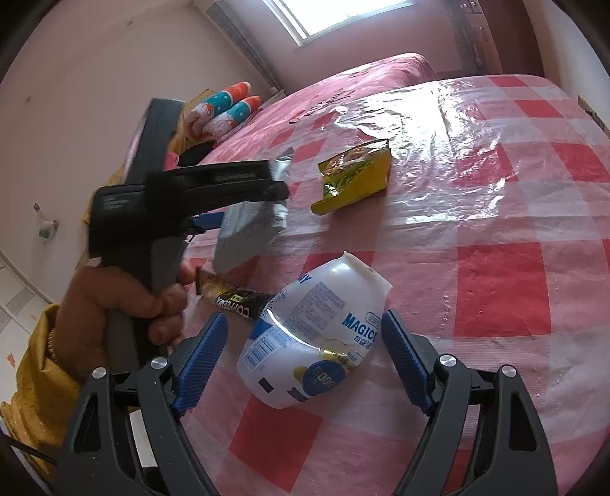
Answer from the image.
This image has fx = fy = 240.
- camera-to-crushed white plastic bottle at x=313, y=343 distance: 4.4 inches.
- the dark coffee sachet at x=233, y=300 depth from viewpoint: 7.2 inches.
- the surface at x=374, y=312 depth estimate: 4.6 inches.
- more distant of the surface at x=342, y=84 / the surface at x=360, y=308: The surface at x=342, y=84.
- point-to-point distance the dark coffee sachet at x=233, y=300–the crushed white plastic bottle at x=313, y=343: 3.8 inches.
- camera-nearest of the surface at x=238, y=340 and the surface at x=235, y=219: The surface at x=238, y=340.
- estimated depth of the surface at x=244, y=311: 6.6 inches.
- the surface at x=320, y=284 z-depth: 4.9 inches.
